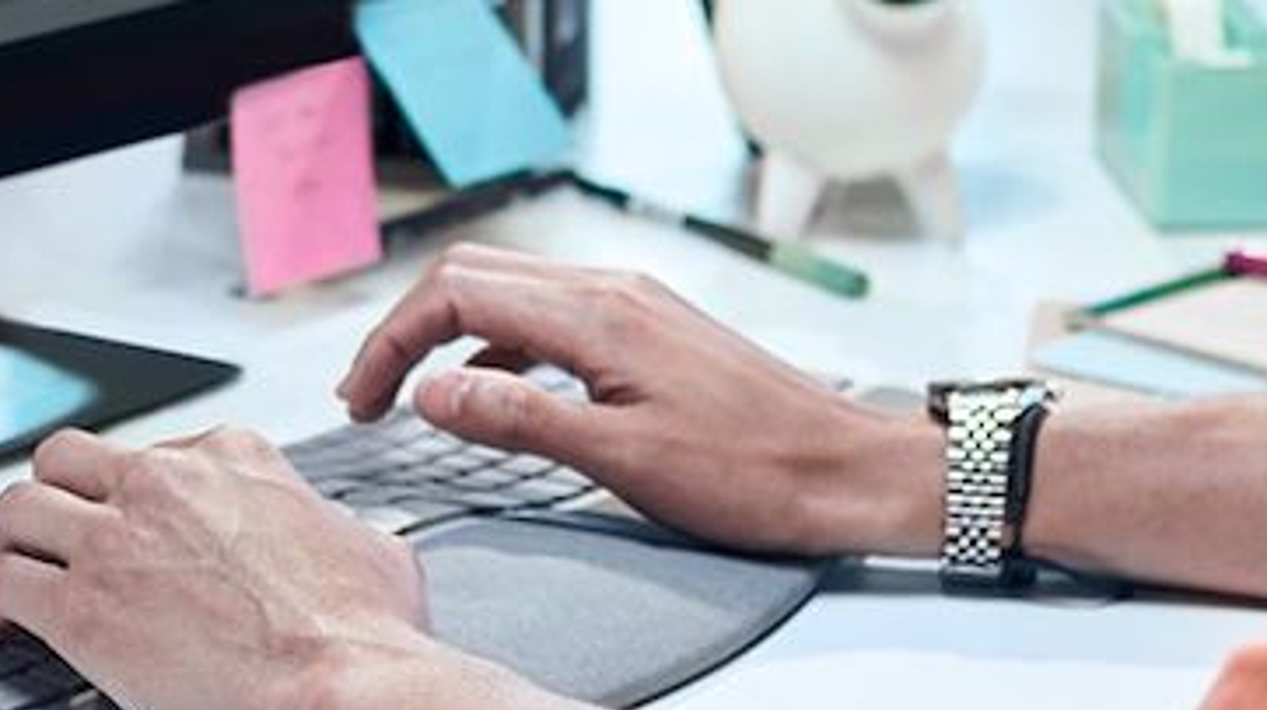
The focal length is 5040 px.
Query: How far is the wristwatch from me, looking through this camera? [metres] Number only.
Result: 1.6
